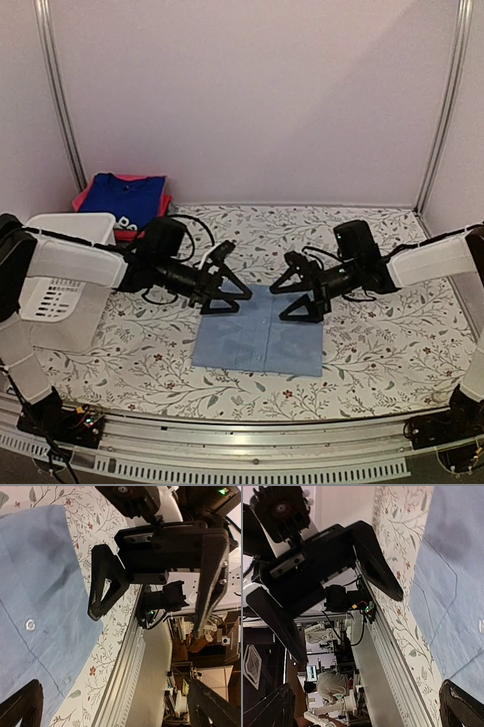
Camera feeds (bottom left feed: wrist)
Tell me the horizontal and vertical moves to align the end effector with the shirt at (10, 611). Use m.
Jog 0.10 m to the left and 0.02 m up.
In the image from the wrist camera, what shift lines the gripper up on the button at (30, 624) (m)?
Slide 0.08 m to the left and 0.00 m up.
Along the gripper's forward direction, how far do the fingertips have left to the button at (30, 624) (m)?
Still 0.07 m.
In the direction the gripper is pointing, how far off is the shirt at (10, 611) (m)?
0.06 m along the approach axis.
